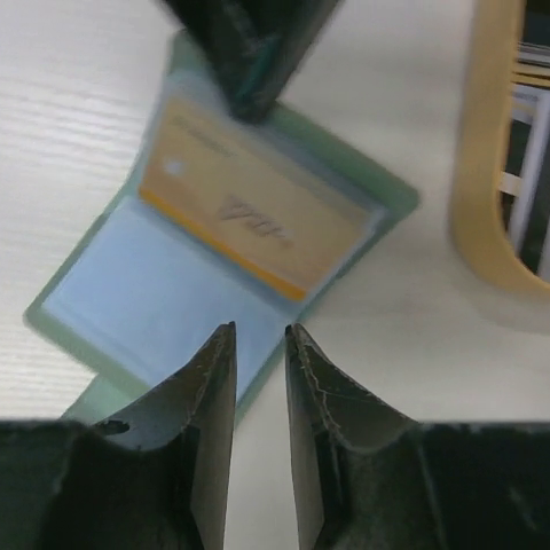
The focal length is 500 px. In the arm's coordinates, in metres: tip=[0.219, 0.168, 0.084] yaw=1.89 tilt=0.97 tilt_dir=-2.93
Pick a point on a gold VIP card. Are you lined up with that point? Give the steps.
Gold VIP card: at (272, 217)
Going straight down, the gripper lands at: (233, 325)
Gap right in the image ≈ 0.011 m
Gap up in the image ≈ 0.043 m
Image right, in the arm's axes = (cos(yaw), sin(yaw)) = (cos(1.89), sin(1.89)) = (-0.314, 0.949)
Image up, in the arm's axes = (-sin(yaw), cos(yaw)) = (-0.949, -0.314)
Move = gap right × image right + gap up × image up = 0.011 × (-0.314, 0.949) + 0.043 × (-0.949, -0.314) = (-0.044, -0.003) m
Goal = tip + move = (0.219, 0.168) + (-0.044, -0.003) = (0.175, 0.165) m
Length of the move = √((-0.044)² + (-0.003)²) = 0.044 m
Lined up (within 0.02 m)? 0.044 ≥ 0.02, so no
